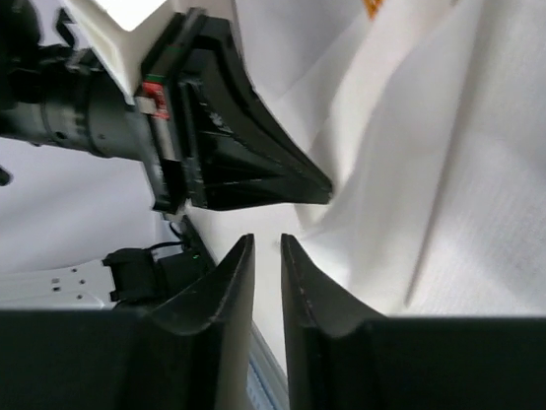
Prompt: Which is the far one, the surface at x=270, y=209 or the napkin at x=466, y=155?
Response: the surface at x=270, y=209

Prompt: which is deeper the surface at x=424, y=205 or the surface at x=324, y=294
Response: the surface at x=424, y=205

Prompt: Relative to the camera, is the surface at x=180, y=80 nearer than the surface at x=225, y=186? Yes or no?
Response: yes

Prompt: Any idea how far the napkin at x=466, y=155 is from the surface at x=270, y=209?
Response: about 20.9 centimeters

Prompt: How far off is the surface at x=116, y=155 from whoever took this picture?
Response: about 20.6 centimeters

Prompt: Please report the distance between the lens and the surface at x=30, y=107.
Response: about 19.2 centimeters

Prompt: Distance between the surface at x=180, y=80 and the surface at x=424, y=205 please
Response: about 13.9 centimeters

